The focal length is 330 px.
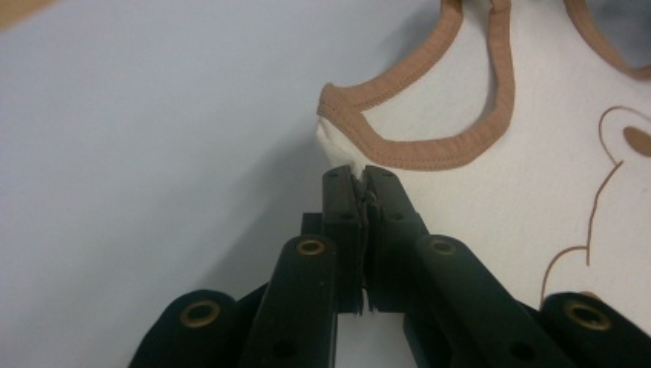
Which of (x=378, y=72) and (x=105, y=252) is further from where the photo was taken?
(x=378, y=72)

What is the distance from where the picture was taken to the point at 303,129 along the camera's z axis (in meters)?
0.18

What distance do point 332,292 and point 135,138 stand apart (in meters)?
0.15

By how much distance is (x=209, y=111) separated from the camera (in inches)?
7.06

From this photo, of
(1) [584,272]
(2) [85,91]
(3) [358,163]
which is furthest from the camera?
(2) [85,91]

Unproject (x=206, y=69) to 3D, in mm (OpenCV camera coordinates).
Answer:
(-69, -66, 192)

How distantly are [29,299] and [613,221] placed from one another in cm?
27.1

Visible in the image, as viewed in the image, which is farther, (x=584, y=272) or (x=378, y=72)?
(x=378, y=72)

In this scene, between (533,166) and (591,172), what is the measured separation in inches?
1.37

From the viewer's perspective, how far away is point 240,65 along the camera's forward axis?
0.640ft

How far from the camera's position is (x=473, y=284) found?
0.06 m

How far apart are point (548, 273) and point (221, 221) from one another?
15.1 centimetres

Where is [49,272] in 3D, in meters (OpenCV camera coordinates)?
(-0.117, 0.037, 0.140)

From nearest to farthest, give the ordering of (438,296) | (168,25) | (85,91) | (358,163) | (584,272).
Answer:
(438,296) < (358,163) < (584,272) < (85,91) < (168,25)

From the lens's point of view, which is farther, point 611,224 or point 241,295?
point 611,224

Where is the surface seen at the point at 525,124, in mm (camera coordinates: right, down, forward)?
(111, -33, 184)

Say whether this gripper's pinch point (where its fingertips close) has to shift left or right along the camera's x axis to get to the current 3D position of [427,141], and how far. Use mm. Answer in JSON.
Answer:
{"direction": "right", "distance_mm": 40}

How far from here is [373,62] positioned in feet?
0.67

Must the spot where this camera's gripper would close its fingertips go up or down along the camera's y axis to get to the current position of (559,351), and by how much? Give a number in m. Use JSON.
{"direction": "down", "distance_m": 0.017}

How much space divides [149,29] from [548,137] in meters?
0.24

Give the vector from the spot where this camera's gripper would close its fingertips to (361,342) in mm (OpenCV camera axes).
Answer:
(5, 57, 22)

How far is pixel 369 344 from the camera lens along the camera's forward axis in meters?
0.14

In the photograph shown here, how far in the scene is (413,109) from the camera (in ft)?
0.55

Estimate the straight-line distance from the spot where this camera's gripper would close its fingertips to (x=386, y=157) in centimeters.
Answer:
4.0

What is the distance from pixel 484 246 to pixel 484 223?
1.2cm

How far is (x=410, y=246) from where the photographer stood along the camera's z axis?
3.03 inches

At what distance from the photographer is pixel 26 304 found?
13.4 centimetres
